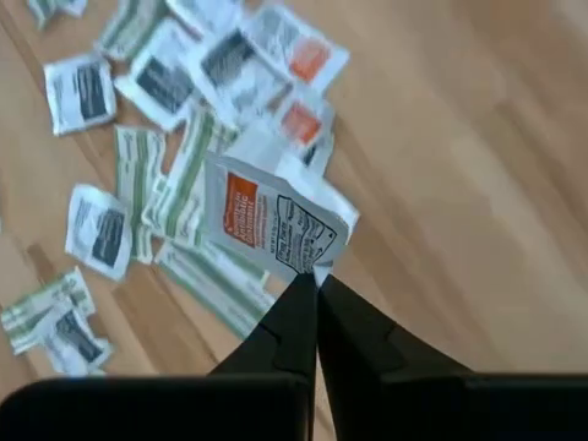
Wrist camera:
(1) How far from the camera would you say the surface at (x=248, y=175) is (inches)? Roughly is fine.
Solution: 4 in
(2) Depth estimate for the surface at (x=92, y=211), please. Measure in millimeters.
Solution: 255 mm
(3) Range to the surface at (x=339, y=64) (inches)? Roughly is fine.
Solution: 9 in
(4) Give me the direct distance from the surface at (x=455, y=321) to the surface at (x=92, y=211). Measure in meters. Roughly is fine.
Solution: 0.23 m
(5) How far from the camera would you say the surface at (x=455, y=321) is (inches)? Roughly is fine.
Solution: 8 in
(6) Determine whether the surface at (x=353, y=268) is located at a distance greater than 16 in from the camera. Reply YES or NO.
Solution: NO
